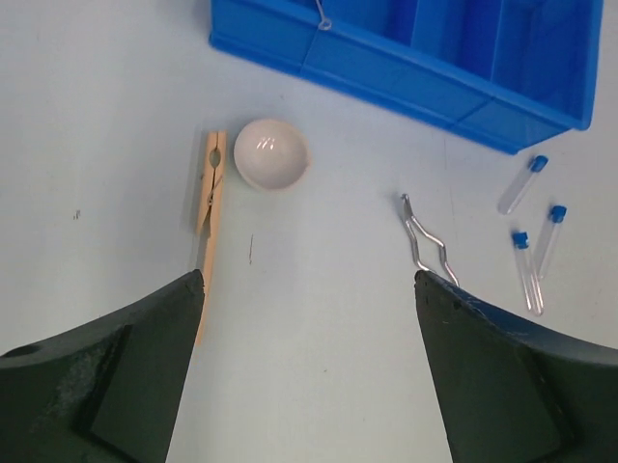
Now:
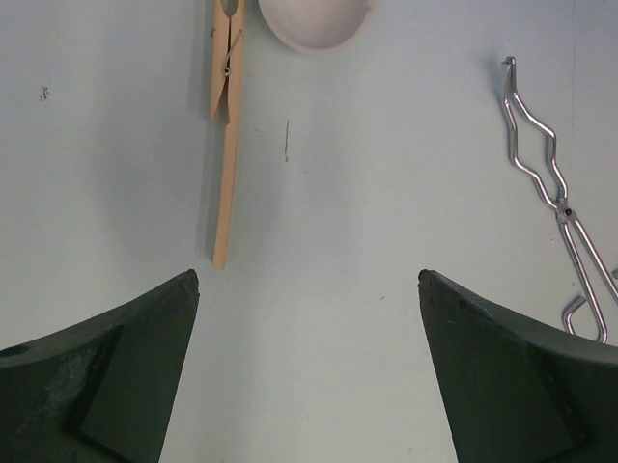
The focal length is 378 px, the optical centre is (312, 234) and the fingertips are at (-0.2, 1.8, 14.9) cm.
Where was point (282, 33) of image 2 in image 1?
[250, 179]
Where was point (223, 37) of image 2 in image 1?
[209, 180]
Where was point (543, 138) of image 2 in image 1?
[436, 247]
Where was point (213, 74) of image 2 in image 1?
[201, 203]
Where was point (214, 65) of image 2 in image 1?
[202, 197]
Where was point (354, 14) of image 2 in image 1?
[298, 168]
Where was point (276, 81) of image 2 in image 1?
[244, 209]
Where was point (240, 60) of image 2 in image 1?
[220, 195]
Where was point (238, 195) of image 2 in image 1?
[213, 289]
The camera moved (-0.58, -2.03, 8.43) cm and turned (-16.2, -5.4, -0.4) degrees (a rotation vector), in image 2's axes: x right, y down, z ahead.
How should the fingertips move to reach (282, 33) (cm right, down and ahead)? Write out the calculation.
Same point in image 1: (250, 179)
Lens distortion: small, but there's too little parallax to triangulate reliably
Depth by eye ~ 21.6 cm
Right of the camera = (x - centre x) * depth / focal length = (282 - 312) * 21.6 / 378 = -1.7 cm
Down from the camera = (y - centre y) * depth / focal length = (33 - 234) * 21.6 / 378 = -11.5 cm
From the fingertips = (right, down, depth) - fingertips = (-1.7, -11.5, 21.6) - (-0.2, 1.8, 14.9) = (-1.5, -13.3, 6.7) cm
Between the fingers? no
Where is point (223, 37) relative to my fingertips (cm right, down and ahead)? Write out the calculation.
Same point in image 1: (209, 180)
Lens distortion: small, but there's too little parallax to triangulate reliably
Depth by eye ~ 21.1 cm
Right of the camera = (x - centre x) * depth / focal length = (223 - 312) * 21.1 / 378 = -5.0 cm
Down from the camera = (y - centre y) * depth / focal length = (37 - 234) * 21.1 / 378 = -11.0 cm
From the fingertips = (right, down, depth) - fingertips = (-5.0, -11.0, 21.1) - (-0.2, 1.8, 14.9) = (-4.8, -12.8, 6.2) cm
Between the fingers? no
